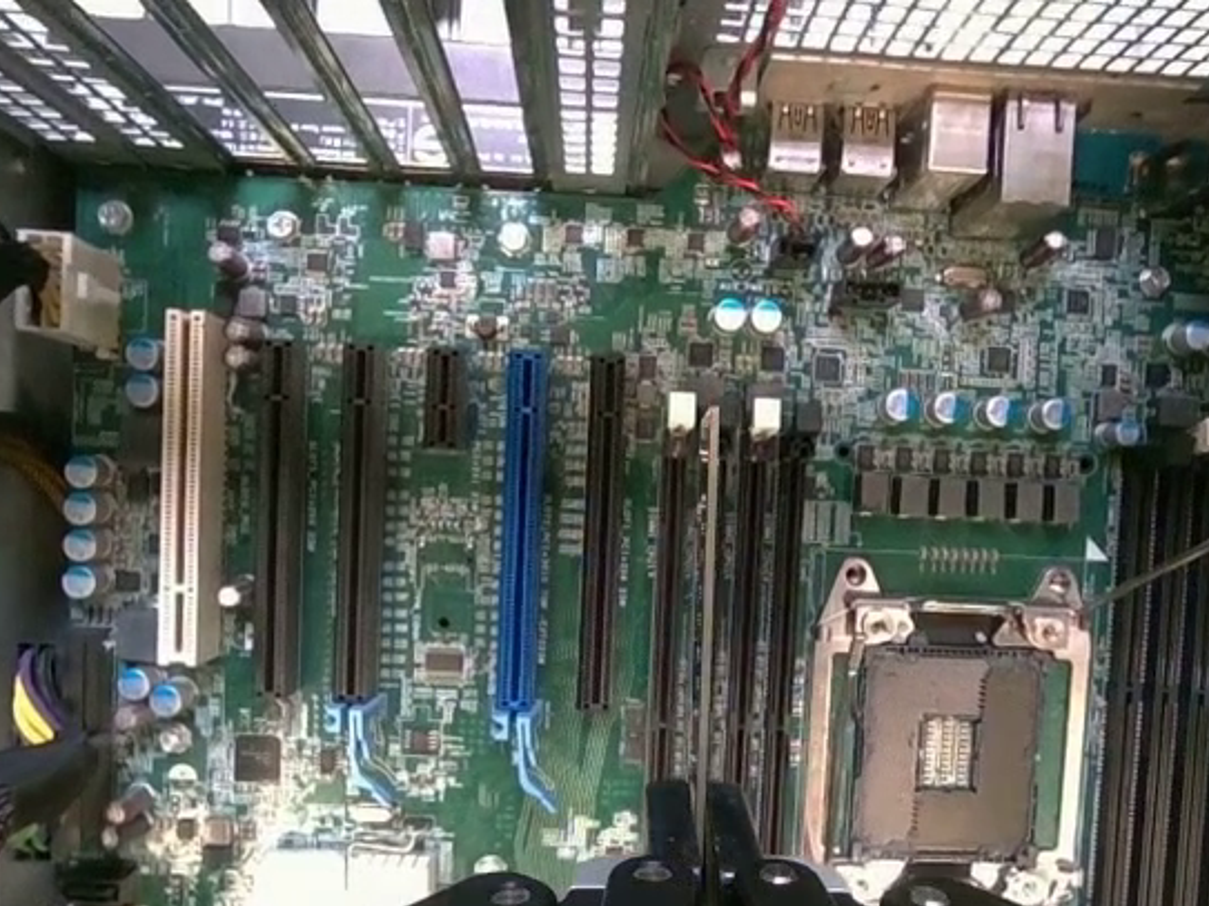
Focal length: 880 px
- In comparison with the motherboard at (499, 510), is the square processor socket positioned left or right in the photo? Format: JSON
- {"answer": "right"}
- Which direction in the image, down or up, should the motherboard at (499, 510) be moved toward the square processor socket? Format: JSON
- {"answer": "down"}
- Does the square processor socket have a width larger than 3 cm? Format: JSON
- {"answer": true}
